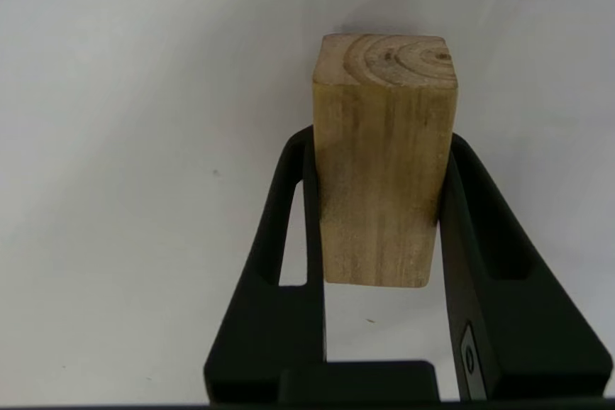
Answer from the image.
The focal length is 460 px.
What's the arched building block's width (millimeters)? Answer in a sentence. The true width of the arched building block is 29 mm.
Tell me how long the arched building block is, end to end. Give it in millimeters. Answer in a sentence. The estimated length of the arched building block is 65 mm.
